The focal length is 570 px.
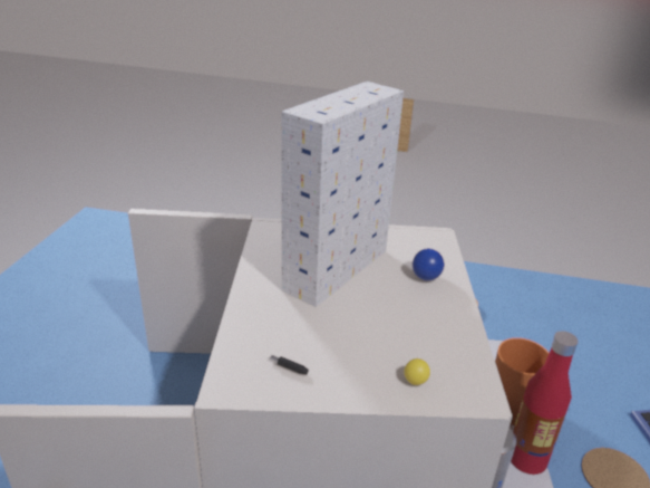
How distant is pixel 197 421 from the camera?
56.5cm

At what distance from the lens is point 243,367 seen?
0.60 metres

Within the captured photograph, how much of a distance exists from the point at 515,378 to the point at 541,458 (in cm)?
11.6

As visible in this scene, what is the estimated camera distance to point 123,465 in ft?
1.91

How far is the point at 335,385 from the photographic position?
58.5cm

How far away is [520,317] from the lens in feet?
3.71

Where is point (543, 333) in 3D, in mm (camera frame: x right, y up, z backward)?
(425, -174, -1092)

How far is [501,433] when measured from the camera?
56.2cm

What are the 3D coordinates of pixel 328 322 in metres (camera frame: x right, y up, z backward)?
(0.004, -0.091, -0.671)

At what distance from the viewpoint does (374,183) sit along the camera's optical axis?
0.71 meters

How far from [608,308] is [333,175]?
0.82 metres

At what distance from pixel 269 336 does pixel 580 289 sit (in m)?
0.85

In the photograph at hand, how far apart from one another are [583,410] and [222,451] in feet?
2.08

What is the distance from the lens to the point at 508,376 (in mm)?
858

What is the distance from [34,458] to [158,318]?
16.19 inches

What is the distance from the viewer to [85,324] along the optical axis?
107.6 cm

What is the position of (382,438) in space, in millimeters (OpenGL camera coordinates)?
(58, -193, -570)
